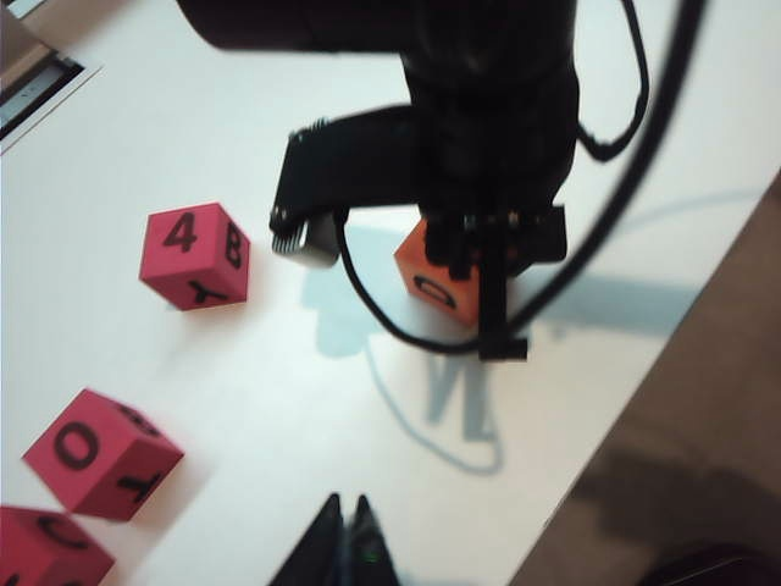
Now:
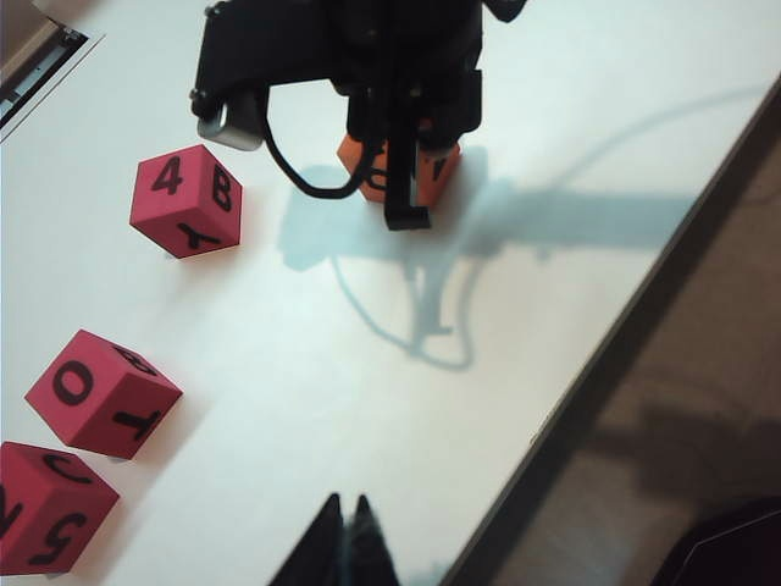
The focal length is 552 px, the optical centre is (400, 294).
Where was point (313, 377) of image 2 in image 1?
[322, 446]
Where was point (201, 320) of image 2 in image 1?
[205, 378]
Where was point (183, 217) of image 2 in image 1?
[195, 276]
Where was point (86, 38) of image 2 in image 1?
[81, 68]
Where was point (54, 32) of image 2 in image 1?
[45, 56]
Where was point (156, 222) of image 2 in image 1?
[166, 279]
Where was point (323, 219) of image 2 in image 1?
[334, 281]
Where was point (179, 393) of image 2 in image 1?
[181, 455]
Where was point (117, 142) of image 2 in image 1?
[117, 181]
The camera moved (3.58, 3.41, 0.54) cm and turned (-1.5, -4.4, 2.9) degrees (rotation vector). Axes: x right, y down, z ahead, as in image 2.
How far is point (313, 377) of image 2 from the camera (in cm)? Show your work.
Match in image 1: (322, 446)
Lens distortion: small
With the camera's turn undone = (322, 446) rotated by (1.5, 4.4, -2.9) degrees = (373, 432)
Parallax in x = 373 − 313 = 60 px
Pixels from centre = 373 − 400 = -27 px
Depth = (focal length × move right − pixels from centre × move ahead) / parallax = (552 × 3.58 − (-27) × 0.54) / 60 = (1976.16 − (-14.58)) / 60 = 1990.74 / 60 = 33.2 cm
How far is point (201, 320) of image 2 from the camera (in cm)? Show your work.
Match in image 1: (205, 378)
Lens distortion: small
With the camera's turn undone = (205, 378) rotated by (1.5, 4.4, -2.9) degrees = (256, 370)
Parallax in x = 256 − 201 = 55 px
Pixels from centre = 256 − 400 = -144 px
Depth = (focal length × move right − pixels from centre × move ahead) / parallax = (552 × 3.58 − (-144) × 0.54) / 55 = (1976.16 − (-77.76)) / 55 = 2053.92 / 55 = 37.3 cm
